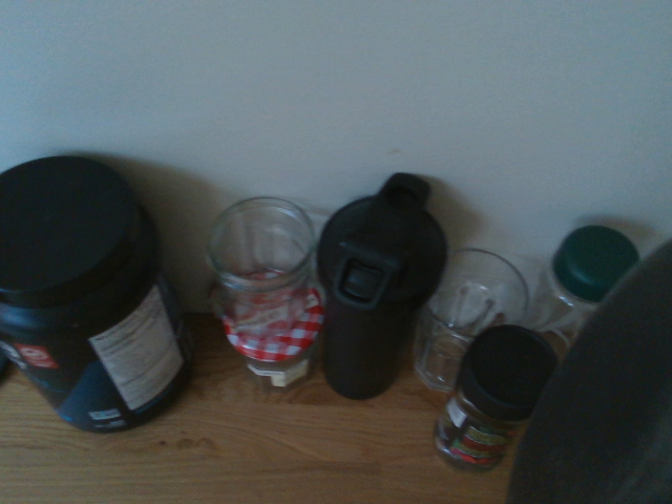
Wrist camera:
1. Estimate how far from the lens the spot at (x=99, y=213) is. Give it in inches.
16.0 in.
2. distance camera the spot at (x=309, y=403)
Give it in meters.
About 0.577 m.
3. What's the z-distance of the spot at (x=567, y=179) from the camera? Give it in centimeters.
Looks like 44.1 cm.
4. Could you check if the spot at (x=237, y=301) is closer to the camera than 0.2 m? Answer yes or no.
no
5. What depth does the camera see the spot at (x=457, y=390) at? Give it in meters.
Close to 0.458 m.
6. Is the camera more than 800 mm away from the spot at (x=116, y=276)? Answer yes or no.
no
